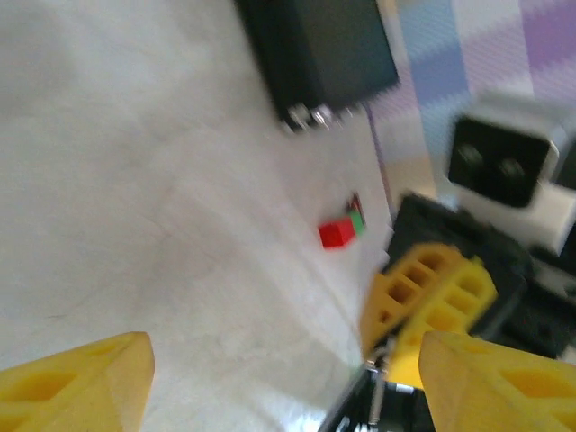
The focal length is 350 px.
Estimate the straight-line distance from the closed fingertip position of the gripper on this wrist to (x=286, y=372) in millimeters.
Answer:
319

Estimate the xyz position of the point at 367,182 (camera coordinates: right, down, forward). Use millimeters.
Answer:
(147, -60, 612)

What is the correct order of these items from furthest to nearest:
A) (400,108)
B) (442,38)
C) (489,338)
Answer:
(400,108)
(442,38)
(489,338)

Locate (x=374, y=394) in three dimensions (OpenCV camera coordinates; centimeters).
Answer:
(12.9, 25.0, 49.4)

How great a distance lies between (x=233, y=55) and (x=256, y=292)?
254 mm

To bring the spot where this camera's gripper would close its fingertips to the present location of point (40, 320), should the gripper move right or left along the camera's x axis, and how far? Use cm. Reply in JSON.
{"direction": "left", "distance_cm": 14.8}

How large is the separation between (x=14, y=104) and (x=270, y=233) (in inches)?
9.79

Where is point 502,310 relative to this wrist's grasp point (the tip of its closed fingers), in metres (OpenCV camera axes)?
(0.088, 0.003, 0.049)

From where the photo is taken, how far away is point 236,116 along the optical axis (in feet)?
1.22

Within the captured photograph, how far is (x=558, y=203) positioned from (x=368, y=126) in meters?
0.53

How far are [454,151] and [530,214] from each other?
1.78 inches

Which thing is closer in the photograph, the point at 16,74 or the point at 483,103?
the point at 483,103

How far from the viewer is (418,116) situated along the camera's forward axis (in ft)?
2.15

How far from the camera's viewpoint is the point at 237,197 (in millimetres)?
358

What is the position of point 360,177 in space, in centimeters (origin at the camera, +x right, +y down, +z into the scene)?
(13.0, -6.6, 59.1)

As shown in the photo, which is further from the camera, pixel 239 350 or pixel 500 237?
pixel 239 350

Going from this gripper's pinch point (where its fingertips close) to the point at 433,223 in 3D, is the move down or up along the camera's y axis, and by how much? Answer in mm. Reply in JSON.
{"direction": "up", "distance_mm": 32}

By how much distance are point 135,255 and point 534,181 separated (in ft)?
0.82

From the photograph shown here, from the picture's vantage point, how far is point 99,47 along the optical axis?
263 millimetres

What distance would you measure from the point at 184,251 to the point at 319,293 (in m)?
0.21

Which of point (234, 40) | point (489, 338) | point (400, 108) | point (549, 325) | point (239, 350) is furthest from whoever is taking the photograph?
point (400, 108)

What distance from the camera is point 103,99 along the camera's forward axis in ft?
0.85

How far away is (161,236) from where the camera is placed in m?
0.29

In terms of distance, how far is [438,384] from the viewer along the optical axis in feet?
0.28

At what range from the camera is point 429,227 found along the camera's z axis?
0.19 m

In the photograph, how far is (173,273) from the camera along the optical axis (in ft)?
0.95
